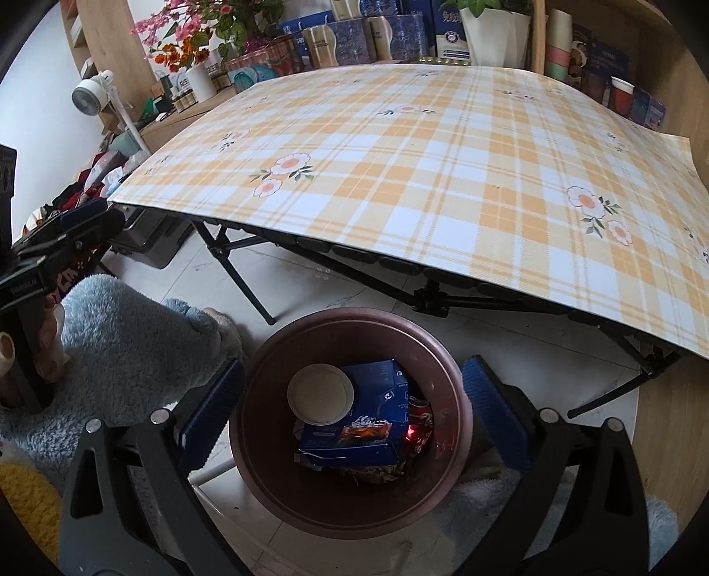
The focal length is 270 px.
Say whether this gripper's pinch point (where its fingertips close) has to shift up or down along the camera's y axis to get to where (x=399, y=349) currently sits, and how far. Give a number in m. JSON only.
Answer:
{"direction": "down", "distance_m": 0.045}

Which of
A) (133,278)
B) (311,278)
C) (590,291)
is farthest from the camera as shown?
(133,278)

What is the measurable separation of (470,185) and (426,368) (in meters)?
0.218

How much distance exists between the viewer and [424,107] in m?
0.277

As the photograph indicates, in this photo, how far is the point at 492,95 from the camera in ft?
0.967

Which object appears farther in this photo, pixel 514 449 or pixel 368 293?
pixel 368 293

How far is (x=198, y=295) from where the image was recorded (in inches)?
32.61

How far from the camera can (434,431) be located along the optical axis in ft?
1.131

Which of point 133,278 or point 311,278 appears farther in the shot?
point 133,278

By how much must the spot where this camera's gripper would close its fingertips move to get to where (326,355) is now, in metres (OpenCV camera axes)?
(-0.040, 0.062, 0.242)

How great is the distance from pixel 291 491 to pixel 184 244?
43.29 inches

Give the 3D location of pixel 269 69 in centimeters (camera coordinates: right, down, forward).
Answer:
(-26.3, -65.9, 61.6)

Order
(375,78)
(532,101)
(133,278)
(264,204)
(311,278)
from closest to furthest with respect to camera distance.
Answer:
(264,204), (532,101), (375,78), (311,278), (133,278)

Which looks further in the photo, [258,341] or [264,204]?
[258,341]

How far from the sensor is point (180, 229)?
984 millimetres

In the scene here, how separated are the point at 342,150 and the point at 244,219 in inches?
4.35

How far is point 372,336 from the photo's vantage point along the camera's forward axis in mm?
334

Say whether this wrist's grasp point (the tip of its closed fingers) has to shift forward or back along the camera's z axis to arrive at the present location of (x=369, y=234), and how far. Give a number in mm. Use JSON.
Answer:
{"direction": "forward", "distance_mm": 36}

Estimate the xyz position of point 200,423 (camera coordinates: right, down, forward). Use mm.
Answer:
(-48, 44, 67)

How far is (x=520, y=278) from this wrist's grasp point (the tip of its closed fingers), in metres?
0.098

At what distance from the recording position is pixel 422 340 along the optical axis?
11.27 inches

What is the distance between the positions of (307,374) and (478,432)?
40.3cm

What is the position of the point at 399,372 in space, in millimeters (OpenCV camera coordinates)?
(59, 118, 352)

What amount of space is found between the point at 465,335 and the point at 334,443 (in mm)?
432

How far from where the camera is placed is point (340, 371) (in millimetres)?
369

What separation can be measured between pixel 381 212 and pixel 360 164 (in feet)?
0.220

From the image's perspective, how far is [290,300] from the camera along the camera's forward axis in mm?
758
